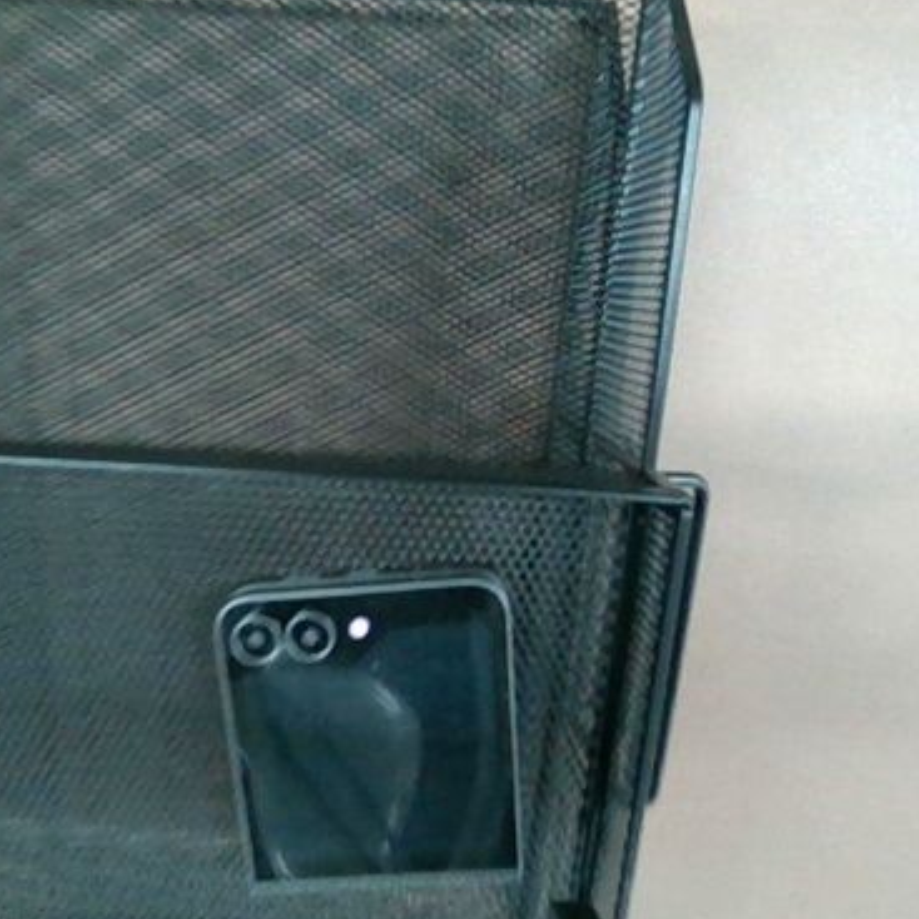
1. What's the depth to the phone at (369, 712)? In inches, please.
It's about 9.5 in away.
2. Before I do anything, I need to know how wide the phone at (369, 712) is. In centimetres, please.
It's about 7.2 cm across.
